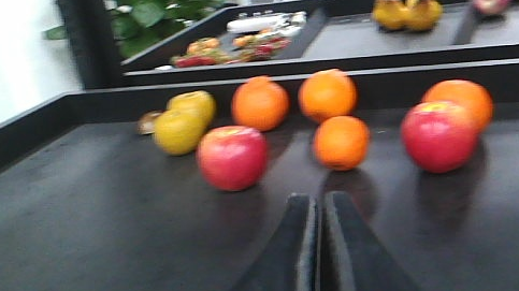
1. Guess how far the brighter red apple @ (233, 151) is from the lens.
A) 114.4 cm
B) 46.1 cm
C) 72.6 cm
C
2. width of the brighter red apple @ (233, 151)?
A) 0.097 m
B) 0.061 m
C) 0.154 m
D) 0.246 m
A
